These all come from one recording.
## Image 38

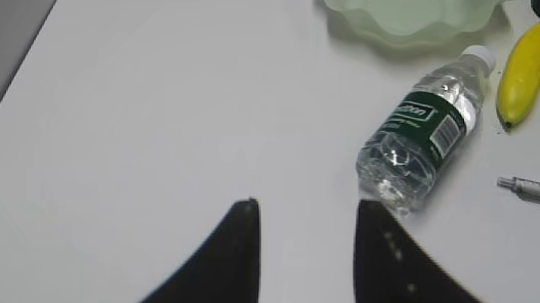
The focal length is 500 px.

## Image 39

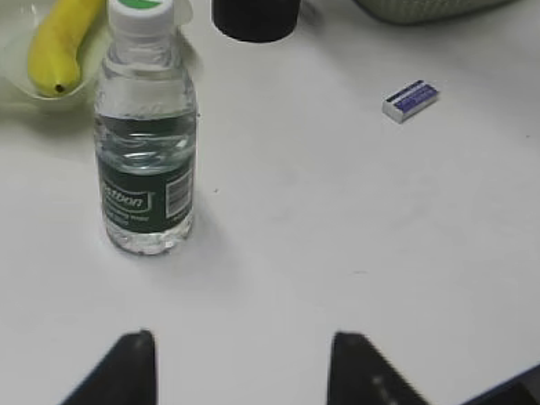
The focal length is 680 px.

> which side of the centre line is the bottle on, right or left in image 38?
Right.
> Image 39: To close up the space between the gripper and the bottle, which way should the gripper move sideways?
Left.
